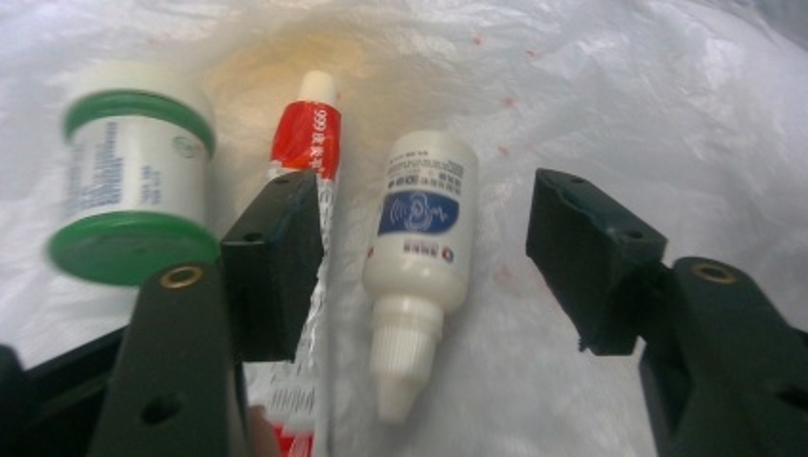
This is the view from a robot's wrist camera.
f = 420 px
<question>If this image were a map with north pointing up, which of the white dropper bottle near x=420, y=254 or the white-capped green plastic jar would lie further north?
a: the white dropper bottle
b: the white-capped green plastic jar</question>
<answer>b: the white-capped green plastic jar</answer>
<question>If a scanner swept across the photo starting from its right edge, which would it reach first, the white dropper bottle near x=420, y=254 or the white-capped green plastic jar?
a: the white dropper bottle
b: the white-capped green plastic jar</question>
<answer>a: the white dropper bottle</answer>
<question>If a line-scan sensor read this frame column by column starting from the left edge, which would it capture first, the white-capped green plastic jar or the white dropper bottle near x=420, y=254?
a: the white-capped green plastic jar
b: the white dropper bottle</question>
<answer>a: the white-capped green plastic jar</answer>
